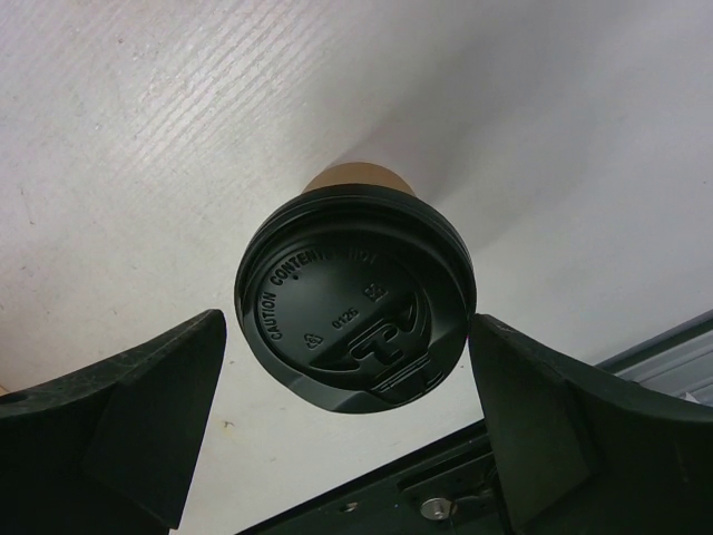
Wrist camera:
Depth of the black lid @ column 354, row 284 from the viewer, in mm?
It's about 144 mm away.
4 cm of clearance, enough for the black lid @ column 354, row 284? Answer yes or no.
No
